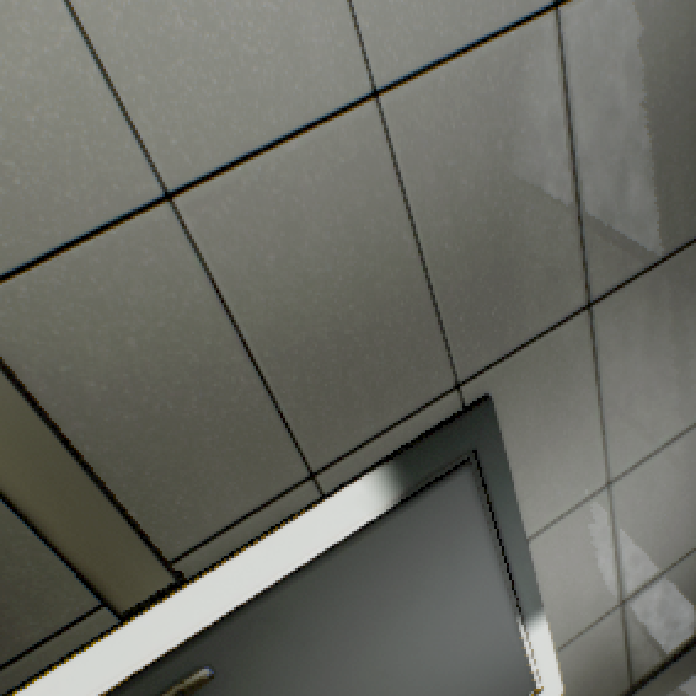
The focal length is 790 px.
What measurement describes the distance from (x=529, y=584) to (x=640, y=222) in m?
1.36

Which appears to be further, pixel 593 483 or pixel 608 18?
pixel 593 483

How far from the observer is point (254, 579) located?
218 cm

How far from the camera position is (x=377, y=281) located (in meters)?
2.01

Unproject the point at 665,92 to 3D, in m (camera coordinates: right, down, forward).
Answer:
(0.85, -0.66, 2.17)

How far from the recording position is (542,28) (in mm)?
1932

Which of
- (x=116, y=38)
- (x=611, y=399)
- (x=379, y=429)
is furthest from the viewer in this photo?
(x=611, y=399)

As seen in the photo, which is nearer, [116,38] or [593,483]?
[116,38]

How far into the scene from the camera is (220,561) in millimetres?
2122

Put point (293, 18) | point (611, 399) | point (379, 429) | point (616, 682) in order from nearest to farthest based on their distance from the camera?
1. point (293, 18)
2. point (379, 429)
3. point (611, 399)
4. point (616, 682)

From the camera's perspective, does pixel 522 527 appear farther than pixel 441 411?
Yes

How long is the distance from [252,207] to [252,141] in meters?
0.13

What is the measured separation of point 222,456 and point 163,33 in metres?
0.91

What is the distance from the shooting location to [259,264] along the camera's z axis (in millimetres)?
1853

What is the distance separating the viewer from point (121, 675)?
7.02ft

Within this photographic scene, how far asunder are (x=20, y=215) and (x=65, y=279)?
14 centimetres

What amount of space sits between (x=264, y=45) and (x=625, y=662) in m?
3.20

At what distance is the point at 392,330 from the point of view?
2.08 metres

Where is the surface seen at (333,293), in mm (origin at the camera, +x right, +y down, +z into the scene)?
(-23, -112, 1965)

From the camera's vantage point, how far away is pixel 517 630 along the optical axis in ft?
9.65

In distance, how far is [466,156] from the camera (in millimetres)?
1977

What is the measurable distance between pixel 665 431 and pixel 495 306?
1094 millimetres

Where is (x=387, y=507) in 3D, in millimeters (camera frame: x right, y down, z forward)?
(122, 487, 2335)
